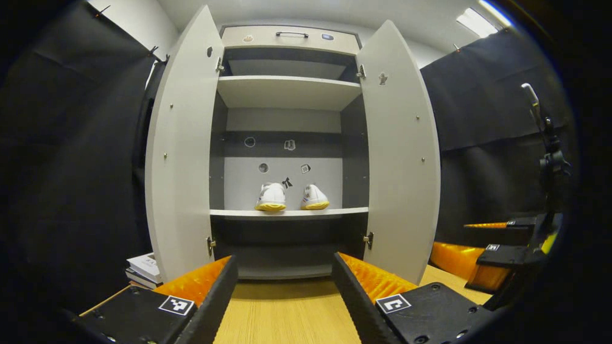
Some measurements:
How much distance separates the camera from the spot at <415, 199>?
a. 16.0 centimeters
b. 32.8 centimeters
Answer: b. 32.8 centimeters
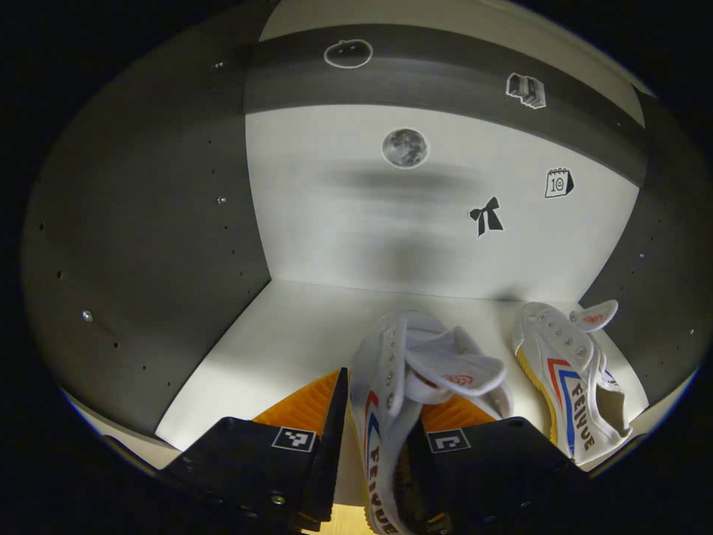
How much distance separates the camera from the spot at <266, 201>?
a. 41.6 centimeters
b. 23.4 centimeters
Answer: b. 23.4 centimeters
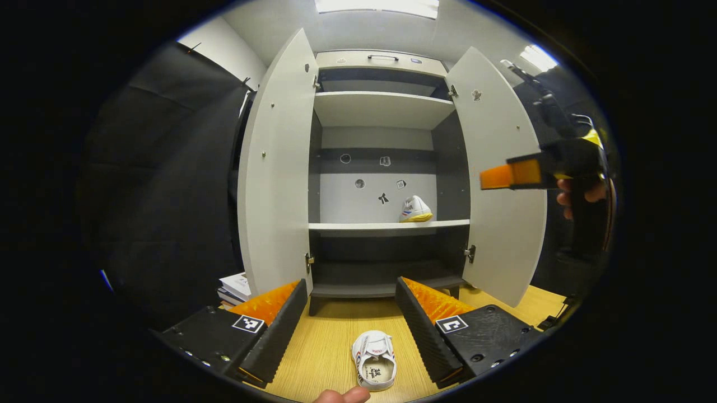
How much distance separates the camera from the spot at <476, 235>?
a. 353.4 centimeters
b. 38.1 centimeters
c. 80.1 centimeters
d. 168.2 centimeters
Answer: b. 38.1 centimeters
